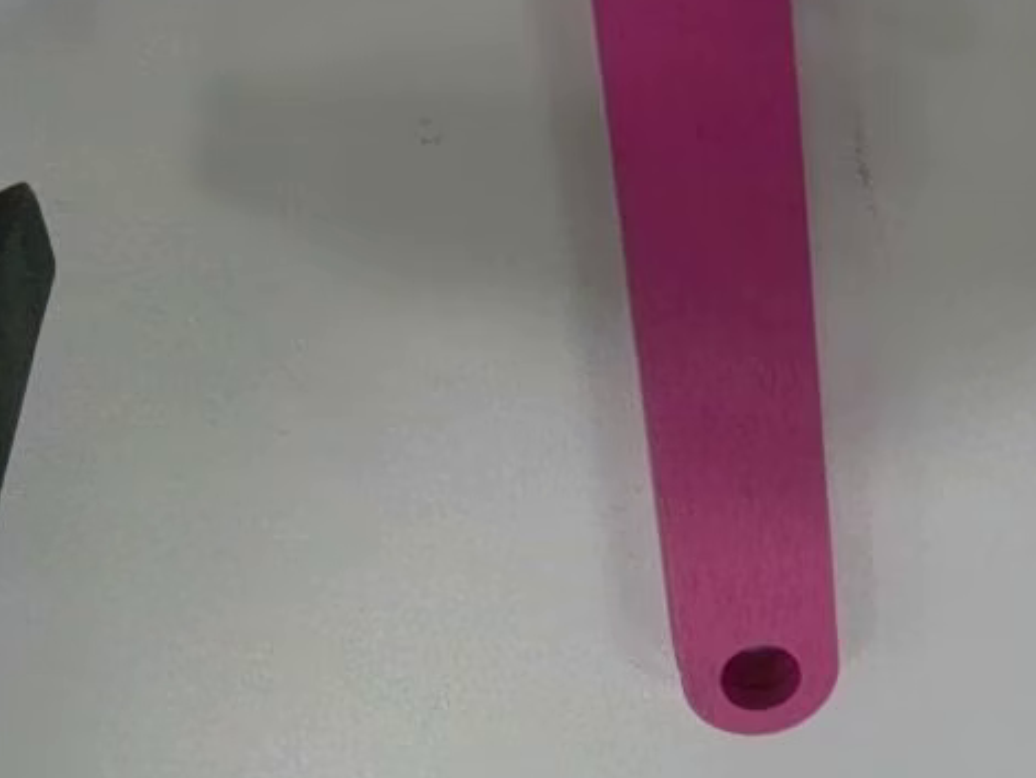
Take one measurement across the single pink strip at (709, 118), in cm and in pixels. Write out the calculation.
Real size ≈ 1.8 cm
Opposite edges: (607, 128), (798, 110)
Apparent size = √((798 − 607)² + (128 − 110)²) = 192 px
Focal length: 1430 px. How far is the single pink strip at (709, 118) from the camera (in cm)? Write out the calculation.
Depth = focal length × real size ÷ apparent size = 1430 × 1.8 ÷ 192 = 13.4 cm
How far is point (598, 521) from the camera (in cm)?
15.9
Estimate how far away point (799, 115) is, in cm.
14.0
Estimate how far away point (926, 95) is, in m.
0.140
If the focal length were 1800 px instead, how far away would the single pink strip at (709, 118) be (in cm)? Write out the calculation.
Depth = focal length × real size ÷ apparent size = 1800 × 1.8 ÷ 192 = 16.9 cm
